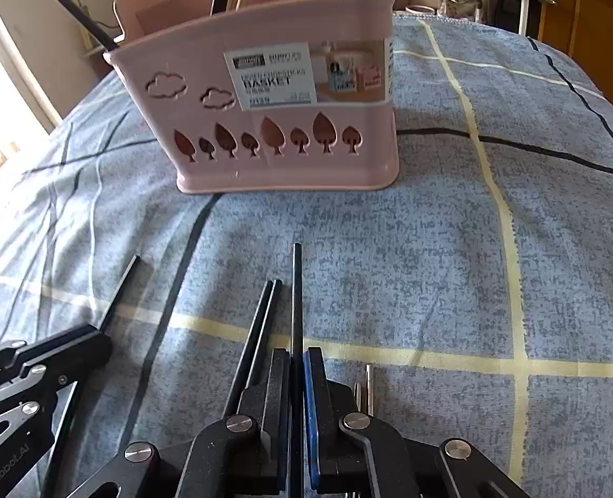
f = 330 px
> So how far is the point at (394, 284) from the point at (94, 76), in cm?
161.9 centimetres
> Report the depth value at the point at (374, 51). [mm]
118 millimetres
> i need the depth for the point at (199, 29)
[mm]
113 millimetres
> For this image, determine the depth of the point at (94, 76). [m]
1.103 metres
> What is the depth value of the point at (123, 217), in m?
0.199 metres
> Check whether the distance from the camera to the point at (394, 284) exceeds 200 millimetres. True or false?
false
